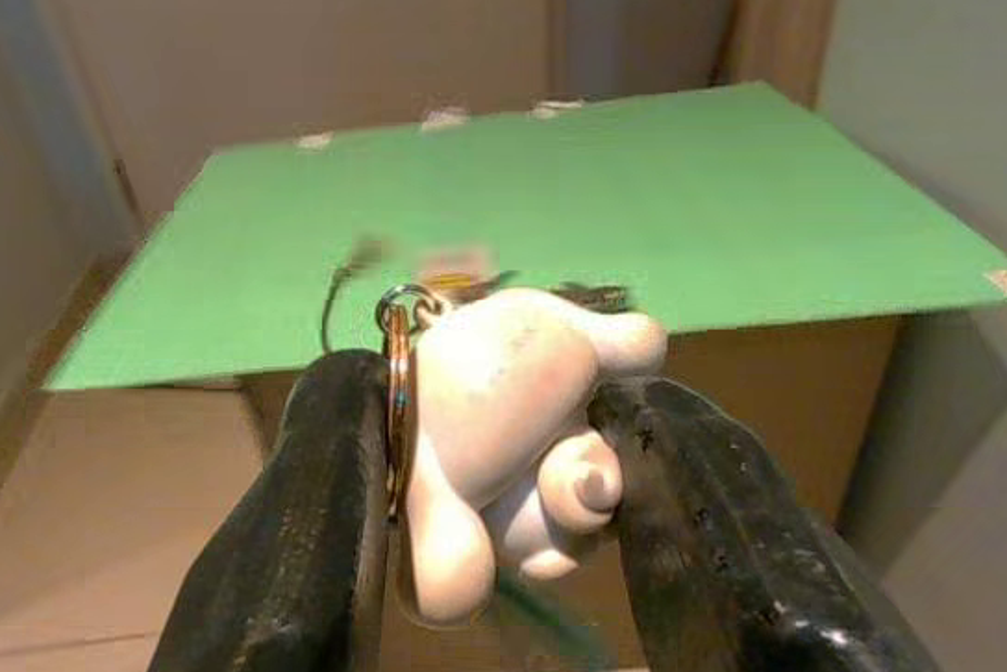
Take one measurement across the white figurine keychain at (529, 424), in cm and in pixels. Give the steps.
True span ≈ 3.8 cm
Opposite edges: (517, 290), (544, 578)
Span in pixels = √((544 - 517)² + (578 - 290)²) = 289 px
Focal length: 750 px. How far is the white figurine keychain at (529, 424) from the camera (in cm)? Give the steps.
Depth = focal length · true span / span in pixels = 750 · 3.8 / 289 = 9.9 cm
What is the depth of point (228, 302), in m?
0.53
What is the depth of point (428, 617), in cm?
8.7
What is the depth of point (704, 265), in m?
0.50
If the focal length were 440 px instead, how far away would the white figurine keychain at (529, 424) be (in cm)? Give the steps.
Depth = focal length · true span / span in pixels = 440 · 3.8 / 289 = 5.8 cm
